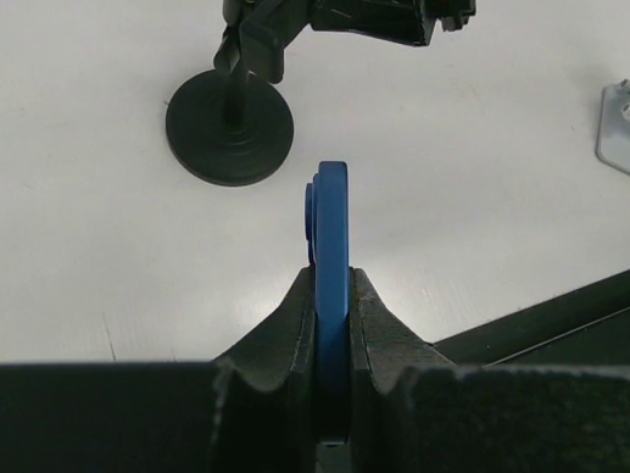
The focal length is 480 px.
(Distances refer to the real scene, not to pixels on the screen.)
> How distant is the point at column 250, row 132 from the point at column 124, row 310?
The Euclidean distance from the point at column 124, row 310 to the point at column 250, row 132 measures 17.9 centimetres.
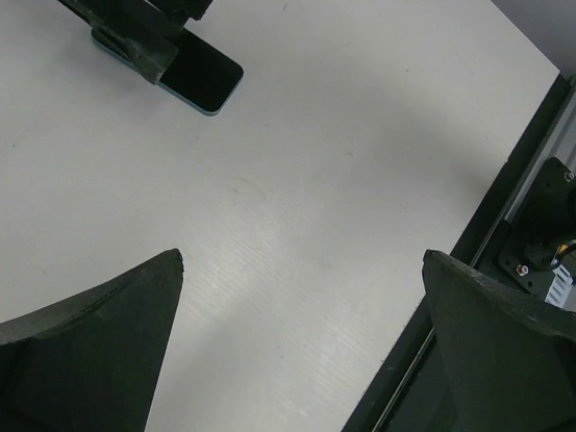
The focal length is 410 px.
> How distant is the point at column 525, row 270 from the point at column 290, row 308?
The Euclidean distance from the point at column 290, row 308 to the point at column 525, row 270 measures 30.0 centimetres.
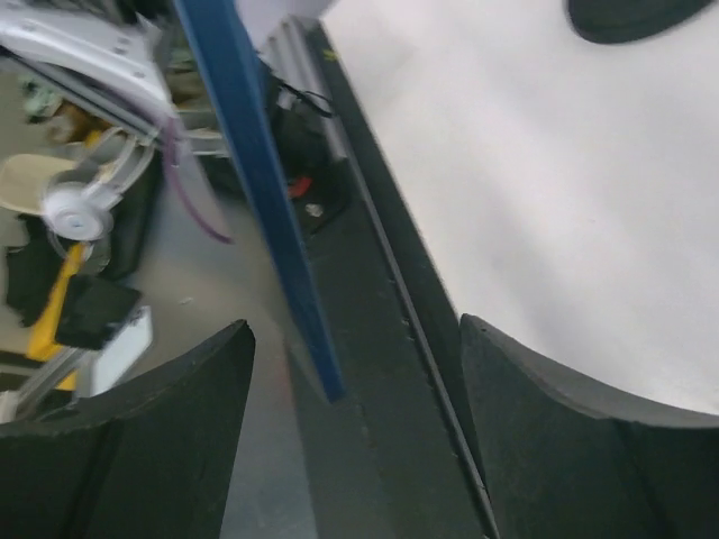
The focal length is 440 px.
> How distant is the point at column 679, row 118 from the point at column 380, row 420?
The Euclidean distance from the point at column 380, row 420 to the point at column 679, row 118 measures 27.5 centimetres.
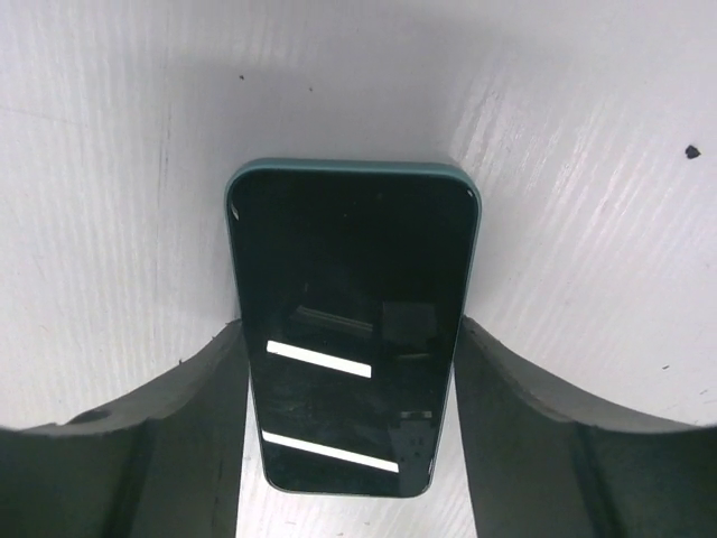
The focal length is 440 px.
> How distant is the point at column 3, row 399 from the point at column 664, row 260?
The Euclidean distance from the point at column 664, row 260 to the point at column 3, row 399 measures 24.4 centimetres.
